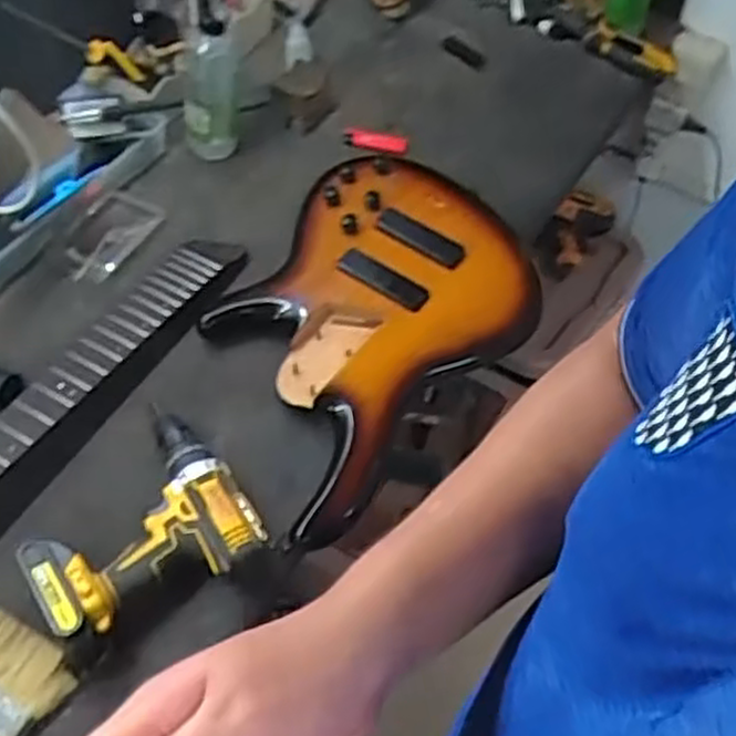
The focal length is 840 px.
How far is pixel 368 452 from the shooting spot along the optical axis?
839mm

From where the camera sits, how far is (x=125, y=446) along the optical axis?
853 mm

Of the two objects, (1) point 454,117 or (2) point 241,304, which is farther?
(1) point 454,117

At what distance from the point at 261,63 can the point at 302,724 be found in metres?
1.133

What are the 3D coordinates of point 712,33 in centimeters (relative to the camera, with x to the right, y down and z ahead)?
(52.1, -50.2, 134.3)

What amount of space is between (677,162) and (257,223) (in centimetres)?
77.5

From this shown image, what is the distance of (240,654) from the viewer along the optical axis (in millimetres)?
338

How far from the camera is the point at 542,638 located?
1.167 feet

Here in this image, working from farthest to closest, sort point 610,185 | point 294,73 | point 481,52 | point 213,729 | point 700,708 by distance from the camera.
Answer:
1. point 610,185
2. point 481,52
3. point 294,73
4. point 213,729
5. point 700,708

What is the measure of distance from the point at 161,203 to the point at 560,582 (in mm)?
847

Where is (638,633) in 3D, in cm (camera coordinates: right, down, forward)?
(9.2, 9.1, 28.3)

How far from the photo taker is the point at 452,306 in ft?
3.073

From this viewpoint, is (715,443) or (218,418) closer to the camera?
(715,443)

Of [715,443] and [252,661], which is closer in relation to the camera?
[715,443]

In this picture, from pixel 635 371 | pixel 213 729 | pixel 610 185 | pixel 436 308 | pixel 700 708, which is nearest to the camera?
pixel 700 708

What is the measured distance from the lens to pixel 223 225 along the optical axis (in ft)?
3.377

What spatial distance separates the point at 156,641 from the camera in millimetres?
747

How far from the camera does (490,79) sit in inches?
49.73

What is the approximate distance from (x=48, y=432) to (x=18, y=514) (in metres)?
0.084

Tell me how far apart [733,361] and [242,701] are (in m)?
0.215

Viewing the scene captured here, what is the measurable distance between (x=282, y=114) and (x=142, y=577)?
67.4cm

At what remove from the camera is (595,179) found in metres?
1.573

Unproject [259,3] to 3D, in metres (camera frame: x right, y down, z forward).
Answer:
(-0.155, -0.513, 1.249)
